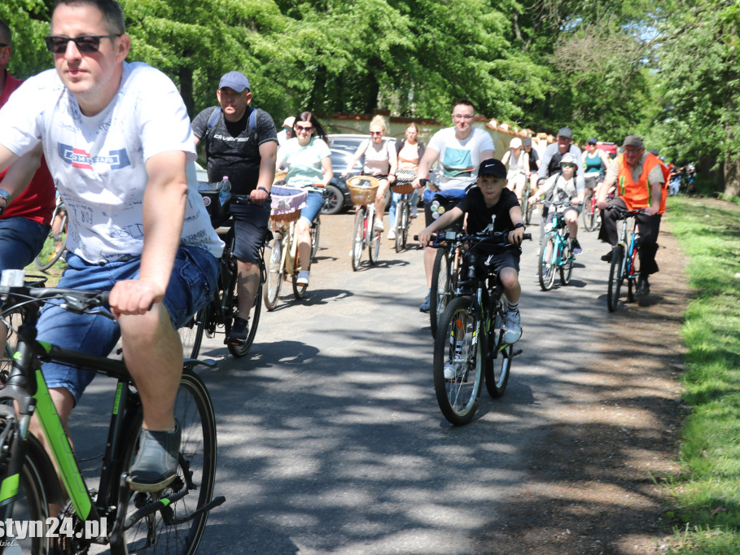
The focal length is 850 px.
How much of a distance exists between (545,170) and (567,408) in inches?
294

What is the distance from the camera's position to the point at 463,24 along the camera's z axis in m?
33.0

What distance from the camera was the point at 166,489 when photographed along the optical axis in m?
3.20

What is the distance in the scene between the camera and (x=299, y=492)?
4371 millimetres

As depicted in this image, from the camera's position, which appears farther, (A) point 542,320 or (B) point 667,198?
(B) point 667,198

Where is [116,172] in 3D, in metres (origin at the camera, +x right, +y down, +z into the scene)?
(-0.84, -0.35, 2.82)

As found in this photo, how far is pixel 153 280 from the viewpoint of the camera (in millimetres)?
2480

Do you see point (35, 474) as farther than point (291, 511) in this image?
No

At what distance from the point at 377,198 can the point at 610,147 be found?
76.9 ft

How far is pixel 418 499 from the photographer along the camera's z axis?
173 inches

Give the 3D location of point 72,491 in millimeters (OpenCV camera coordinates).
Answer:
(-936, 674, 2672)

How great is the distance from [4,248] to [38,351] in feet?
6.22

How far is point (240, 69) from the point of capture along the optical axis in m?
23.1

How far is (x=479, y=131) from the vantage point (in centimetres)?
871

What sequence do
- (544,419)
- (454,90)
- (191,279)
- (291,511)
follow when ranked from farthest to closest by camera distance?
(454,90)
(544,419)
(291,511)
(191,279)

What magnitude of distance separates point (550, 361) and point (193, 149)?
17.5ft

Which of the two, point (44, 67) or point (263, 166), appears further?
point (44, 67)

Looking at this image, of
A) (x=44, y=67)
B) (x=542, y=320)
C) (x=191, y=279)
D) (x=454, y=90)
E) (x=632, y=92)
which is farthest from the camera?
(x=632, y=92)

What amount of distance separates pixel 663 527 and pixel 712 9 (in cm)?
1983

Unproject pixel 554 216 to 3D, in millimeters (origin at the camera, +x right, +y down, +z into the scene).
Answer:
(2669, -888, 12293)

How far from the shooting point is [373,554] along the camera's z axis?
12.3 feet

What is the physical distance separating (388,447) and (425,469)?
1.24ft

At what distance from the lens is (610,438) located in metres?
5.55
